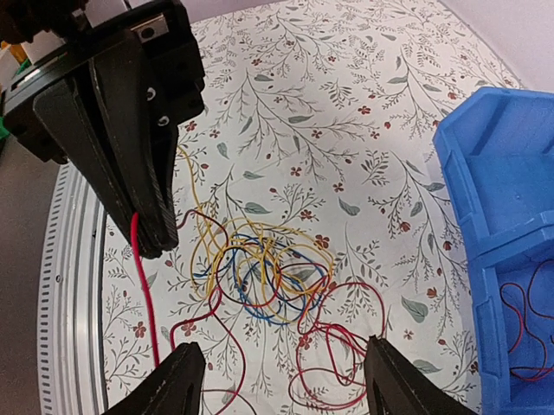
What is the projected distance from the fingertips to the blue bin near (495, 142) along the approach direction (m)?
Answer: 0.232
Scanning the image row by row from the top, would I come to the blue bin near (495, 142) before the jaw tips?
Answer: yes
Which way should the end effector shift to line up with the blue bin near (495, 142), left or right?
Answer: right
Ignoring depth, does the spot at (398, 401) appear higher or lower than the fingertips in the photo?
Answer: lower
